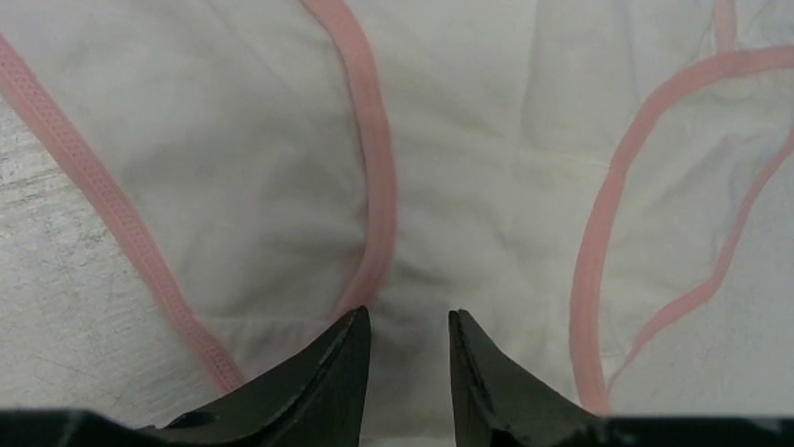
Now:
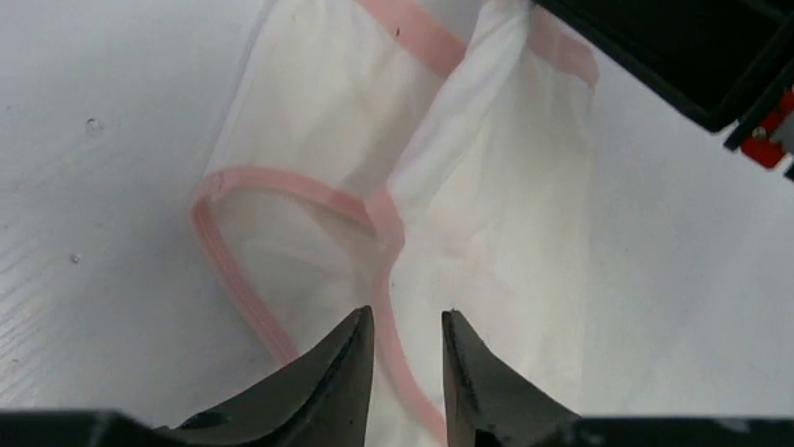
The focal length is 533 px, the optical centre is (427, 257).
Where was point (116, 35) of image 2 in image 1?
out of view
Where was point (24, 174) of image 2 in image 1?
out of view
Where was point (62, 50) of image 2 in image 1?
out of view
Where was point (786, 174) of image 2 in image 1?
moved
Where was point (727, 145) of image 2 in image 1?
moved
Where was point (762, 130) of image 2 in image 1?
moved
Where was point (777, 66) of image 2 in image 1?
moved
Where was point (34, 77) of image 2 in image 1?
out of view
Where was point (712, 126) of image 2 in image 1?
moved
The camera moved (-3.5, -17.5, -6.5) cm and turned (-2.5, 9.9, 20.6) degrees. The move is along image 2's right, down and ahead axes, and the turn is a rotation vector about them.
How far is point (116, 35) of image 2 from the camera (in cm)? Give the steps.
Match in image 1: out of view, so can't triangulate
Depth by eye ≈ 15.5 cm
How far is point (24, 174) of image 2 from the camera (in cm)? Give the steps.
Match in image 1: out of view, so can't triangulate
Depth by eye ≈ 14.4 cm
